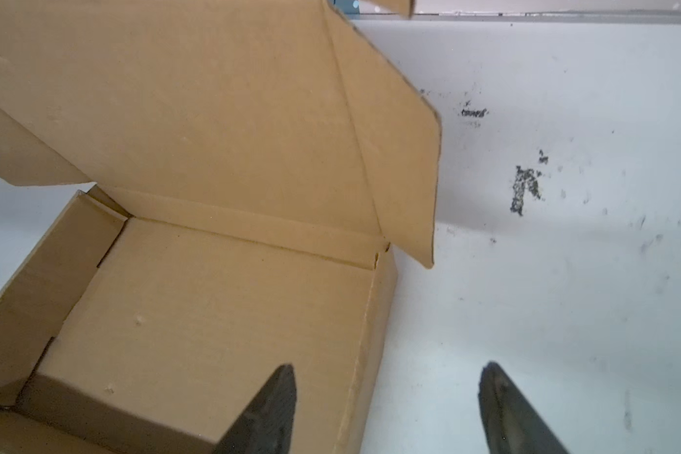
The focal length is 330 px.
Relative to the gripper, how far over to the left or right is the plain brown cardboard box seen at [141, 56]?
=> 10.8 centimetres to the left
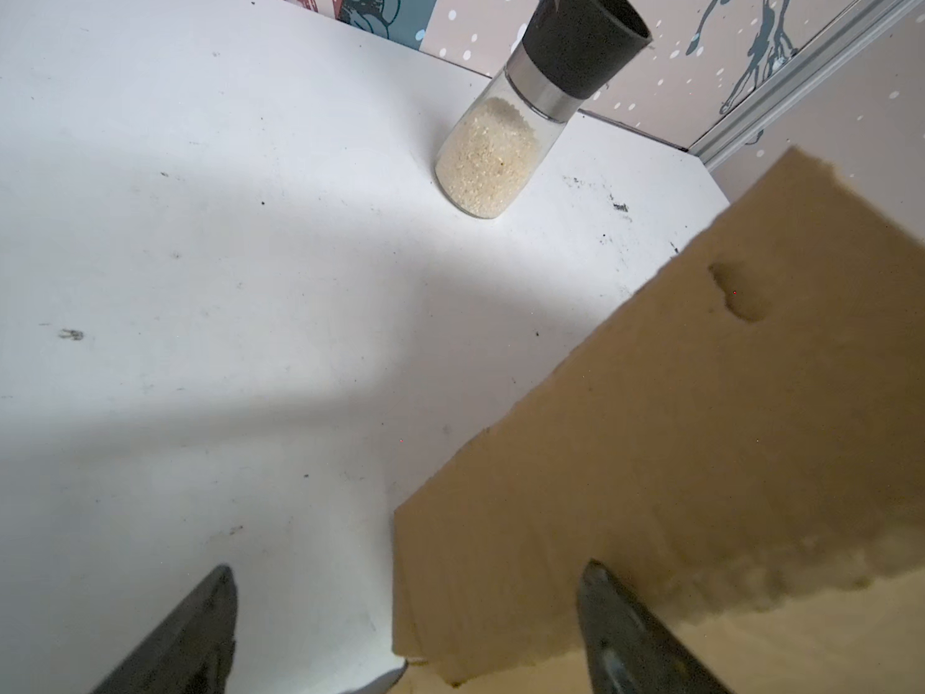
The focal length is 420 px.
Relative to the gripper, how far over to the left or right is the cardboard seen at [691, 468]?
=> 5.4 centimetres to the right
